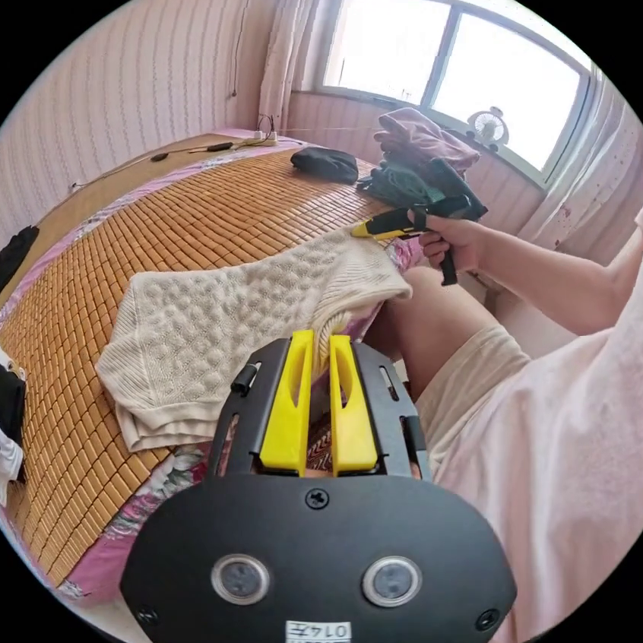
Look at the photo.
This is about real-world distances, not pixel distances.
point <340, 464> → point <492, 349> length: 311 mm
point <492, 349> camera depth: 251 mm
point <232, 158> depth (from camera): 911 mm
point <207, 195> depth estimate: 642 mm
camera range to point <340, 464>: 58 mm
